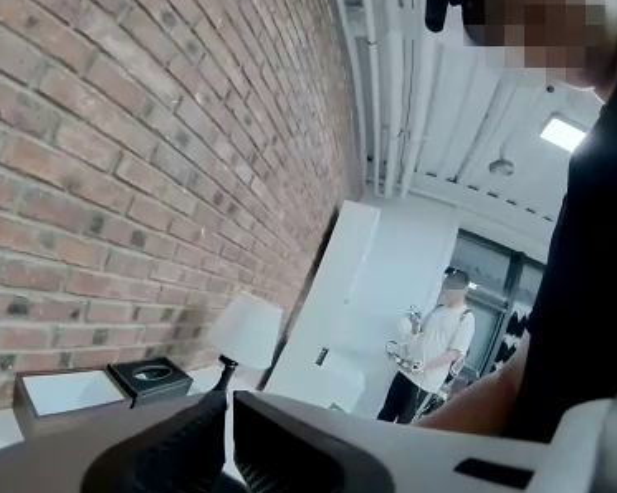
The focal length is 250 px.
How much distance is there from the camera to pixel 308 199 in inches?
54.51

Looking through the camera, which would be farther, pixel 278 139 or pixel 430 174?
pixel 430 174

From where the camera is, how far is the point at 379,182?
9.406 ft

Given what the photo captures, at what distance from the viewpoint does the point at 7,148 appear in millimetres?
163

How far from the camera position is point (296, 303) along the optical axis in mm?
1877

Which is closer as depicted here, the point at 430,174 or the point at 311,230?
the point at 311,230

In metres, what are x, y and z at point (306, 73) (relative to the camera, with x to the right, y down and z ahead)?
(0.032, -0.708, 0.947)

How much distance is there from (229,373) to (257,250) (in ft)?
1.602

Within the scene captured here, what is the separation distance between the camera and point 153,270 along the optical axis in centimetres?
49.6

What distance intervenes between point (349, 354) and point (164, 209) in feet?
8.275

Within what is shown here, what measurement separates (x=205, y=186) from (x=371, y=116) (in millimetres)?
1967

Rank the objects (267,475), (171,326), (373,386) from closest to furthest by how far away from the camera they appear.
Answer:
(267,475) < (171,326) < (373,386)

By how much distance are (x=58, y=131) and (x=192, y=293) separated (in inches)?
21.55

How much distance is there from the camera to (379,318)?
104.62 inches

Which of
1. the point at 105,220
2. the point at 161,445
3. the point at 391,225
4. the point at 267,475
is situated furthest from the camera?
the point at 391,225

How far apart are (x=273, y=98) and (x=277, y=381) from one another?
1.744 meters

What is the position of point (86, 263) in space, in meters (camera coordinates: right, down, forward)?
(-0.394, 0.027, 0.330)

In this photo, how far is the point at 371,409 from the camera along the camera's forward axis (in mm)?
2374

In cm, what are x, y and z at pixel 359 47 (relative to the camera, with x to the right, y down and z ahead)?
(40.9, -127.0, 145.2)

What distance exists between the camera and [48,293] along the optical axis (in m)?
0.264

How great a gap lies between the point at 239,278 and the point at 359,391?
4.114 ft

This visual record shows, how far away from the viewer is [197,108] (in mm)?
489

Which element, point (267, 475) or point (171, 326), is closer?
point (267, 475)
